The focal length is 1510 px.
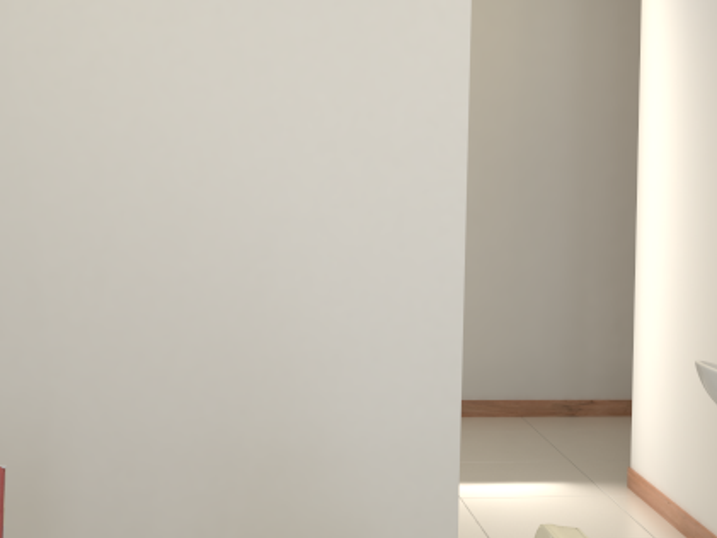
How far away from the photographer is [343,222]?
521 centimetres

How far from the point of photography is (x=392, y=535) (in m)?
5.34

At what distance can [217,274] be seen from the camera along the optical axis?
17.0 ft

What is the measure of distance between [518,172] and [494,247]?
0.46 m

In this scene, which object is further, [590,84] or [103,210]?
[590,84]

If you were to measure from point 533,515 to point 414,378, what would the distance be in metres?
1.73

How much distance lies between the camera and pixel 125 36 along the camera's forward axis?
506 cm

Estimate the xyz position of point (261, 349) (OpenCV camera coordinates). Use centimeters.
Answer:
(-33, 27, 522)

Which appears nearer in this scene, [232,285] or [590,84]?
[232,285]

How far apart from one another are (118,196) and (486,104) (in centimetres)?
398

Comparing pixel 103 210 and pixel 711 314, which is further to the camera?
pixel 711 314

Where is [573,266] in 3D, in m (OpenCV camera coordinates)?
(1.26, -0.02, 8.86)

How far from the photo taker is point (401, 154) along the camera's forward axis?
17.1 feet

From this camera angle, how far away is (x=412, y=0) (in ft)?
16.9

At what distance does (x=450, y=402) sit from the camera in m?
5.32

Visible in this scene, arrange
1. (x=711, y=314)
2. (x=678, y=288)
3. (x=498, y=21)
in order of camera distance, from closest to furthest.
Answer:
(x=711, y=314), (x=678, y=288), (x=498, y=21)

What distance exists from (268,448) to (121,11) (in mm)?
1567

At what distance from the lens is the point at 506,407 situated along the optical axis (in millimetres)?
8892

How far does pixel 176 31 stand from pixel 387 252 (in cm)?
105

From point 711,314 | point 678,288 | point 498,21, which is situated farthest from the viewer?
point 498,21

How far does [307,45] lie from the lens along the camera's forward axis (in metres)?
5.13

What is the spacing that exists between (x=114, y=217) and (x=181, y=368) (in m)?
0.56

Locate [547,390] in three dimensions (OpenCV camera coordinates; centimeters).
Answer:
(111, 70, 893)
